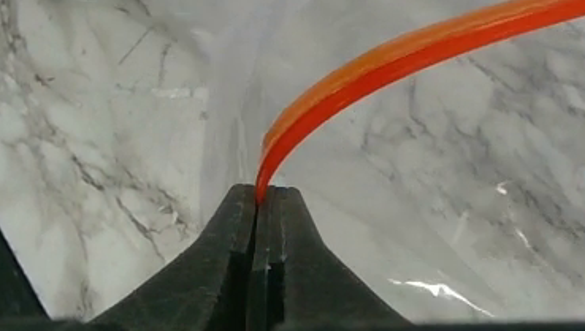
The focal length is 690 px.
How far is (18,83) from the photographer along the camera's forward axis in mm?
430

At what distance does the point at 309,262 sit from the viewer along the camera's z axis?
0.098 metres

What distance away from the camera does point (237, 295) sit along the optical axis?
0.092 meters

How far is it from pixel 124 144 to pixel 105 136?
0.014 meters

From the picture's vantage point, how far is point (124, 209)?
396 mm

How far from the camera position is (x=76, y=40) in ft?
1.374

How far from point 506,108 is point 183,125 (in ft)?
0.575

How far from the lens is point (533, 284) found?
32.1 cm

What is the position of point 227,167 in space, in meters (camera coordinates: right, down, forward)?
(-0.035, 0.000, 0.377)

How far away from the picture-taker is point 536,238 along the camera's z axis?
32.2 cm

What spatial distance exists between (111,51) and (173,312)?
0.354 metres

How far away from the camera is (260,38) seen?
0.378 meters

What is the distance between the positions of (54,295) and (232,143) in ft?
0.458

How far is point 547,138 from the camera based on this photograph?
324 mm

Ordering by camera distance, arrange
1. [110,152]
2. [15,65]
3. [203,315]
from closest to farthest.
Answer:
[203,315], [110,152], [15,65]

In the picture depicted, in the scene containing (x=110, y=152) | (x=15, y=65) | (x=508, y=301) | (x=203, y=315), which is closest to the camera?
(x=203, y=315)

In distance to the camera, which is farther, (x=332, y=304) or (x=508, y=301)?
(x=508, y=301)

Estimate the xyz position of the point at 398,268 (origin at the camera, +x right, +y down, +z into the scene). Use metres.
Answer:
(0.052, 0.050, 0.342)

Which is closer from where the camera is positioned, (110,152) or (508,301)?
(508,301)

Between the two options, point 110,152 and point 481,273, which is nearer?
point 481,273

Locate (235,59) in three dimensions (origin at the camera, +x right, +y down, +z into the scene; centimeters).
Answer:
(-3.2, -6.0, 38.2)

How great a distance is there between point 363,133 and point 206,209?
0.094 meters

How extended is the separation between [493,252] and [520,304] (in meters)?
0.026
